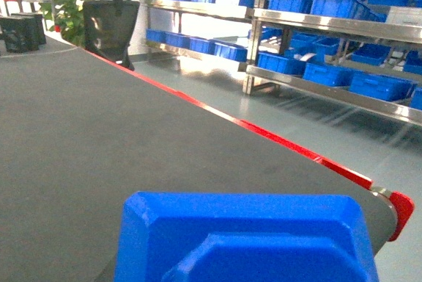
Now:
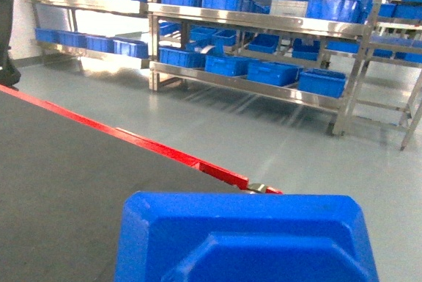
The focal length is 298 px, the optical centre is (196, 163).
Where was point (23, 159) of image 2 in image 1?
[169, 134]
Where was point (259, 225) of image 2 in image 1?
on the gripper
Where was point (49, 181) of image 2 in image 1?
[194, 154]
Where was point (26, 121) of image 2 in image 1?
[165, 105]
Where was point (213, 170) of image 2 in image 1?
[335, 167]
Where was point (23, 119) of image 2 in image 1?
[162, 103]
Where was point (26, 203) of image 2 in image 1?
[180, 168]
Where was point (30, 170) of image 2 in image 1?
[177, 143]
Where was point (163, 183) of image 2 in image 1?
[291, 170]
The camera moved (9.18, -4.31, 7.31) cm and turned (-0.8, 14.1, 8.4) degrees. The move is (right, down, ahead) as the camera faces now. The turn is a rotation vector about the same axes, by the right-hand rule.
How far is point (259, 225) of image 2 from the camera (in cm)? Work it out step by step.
In image 1: it moves with the camera, so can't triangulate
Depth by eye ≈ 7.1 cm
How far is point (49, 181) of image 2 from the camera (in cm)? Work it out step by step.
In image 1: (194, 154)
Lens distortion: small
With the camera's turn undone = (194, 154) rotated by (0.8, -14.1, -8.4) degrees = (118, 155)
Shift in x = 118 − 49 = 69 px
Pixels from centre = 118 − 196 = -78 px
Depth = (focal length × move right − pixels from centre × move ahead) / shift = (298 × 9.18 − (-78) × 7.31) / 69 = (2735.64 − (-570.18)) / 69 = 3305.82 / 69 = 47.9 cm
